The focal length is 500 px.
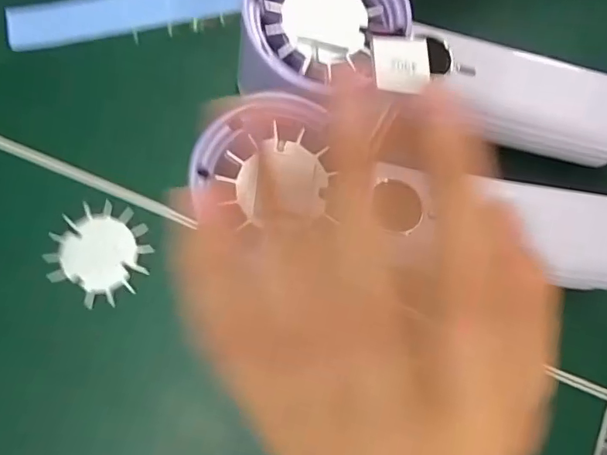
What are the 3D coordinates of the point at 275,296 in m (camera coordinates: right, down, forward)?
(-0.009, 0.023, 0.172)

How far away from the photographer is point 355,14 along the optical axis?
0.633 feet

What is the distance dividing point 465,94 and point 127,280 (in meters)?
0.16

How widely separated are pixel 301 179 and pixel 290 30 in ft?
0.18

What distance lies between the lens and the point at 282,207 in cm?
18.2

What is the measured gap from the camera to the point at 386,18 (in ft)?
0.64

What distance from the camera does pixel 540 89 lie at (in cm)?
21.2

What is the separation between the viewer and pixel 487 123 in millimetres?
208

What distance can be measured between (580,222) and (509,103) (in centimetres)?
5.9

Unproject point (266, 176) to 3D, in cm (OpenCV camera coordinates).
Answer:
(-1.3, -1.8, 18.2)

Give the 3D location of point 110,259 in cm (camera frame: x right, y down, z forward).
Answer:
(-8.5, 1.4, 22.4)

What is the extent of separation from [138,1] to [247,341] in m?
0.18

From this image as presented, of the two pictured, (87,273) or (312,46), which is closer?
(312,46)

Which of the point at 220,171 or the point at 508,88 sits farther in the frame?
the point at 508,88

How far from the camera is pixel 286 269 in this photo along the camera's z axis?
17.6cm

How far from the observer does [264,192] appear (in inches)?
7.14

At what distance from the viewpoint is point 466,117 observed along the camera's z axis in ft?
0.68

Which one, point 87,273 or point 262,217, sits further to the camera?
point 87,273

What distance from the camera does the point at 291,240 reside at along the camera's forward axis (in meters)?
0.18

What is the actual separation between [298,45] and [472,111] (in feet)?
0.25

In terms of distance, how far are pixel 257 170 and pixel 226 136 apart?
0.02 meters
